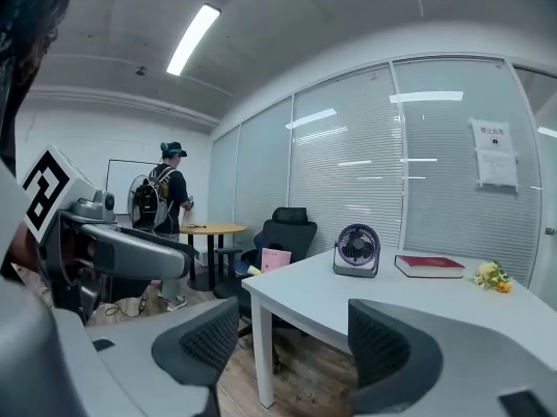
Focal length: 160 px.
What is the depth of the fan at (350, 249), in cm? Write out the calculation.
Actual span ≈ 16.5 cm
Opposite edges: (334, 248), (380, 252)
Span in the image = sqrt((380 - 334)^2 + (252 - 248)^2) = 46 px
Depth = focal length * actual span / span in the image = 160 * 16.5 / 46 = 57.4 cm
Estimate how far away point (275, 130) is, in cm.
179.3
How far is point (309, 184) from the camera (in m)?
1.512
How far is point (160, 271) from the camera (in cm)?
10.2
